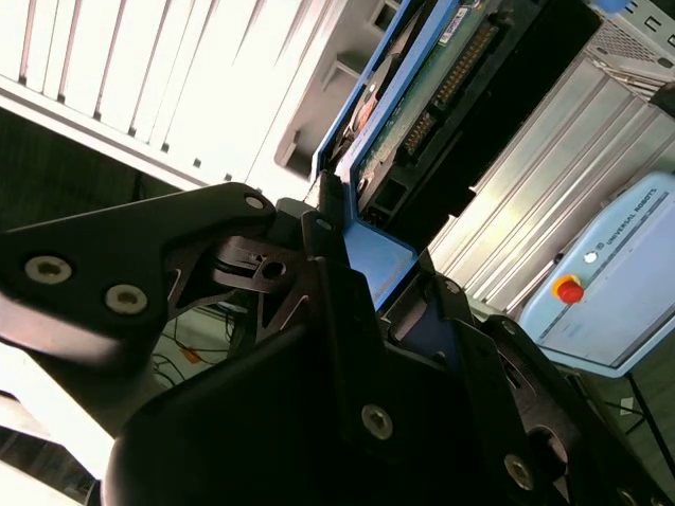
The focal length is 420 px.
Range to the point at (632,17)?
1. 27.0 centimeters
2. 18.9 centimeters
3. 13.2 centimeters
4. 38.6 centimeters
1.
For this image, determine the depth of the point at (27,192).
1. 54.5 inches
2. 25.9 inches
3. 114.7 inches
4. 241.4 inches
1.
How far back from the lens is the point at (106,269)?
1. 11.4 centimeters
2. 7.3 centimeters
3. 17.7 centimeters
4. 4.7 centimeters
2.
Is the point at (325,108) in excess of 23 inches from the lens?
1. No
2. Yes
1.
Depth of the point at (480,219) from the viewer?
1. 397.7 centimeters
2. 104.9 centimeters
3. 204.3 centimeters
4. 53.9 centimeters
4.
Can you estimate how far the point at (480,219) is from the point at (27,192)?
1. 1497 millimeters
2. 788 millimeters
1.
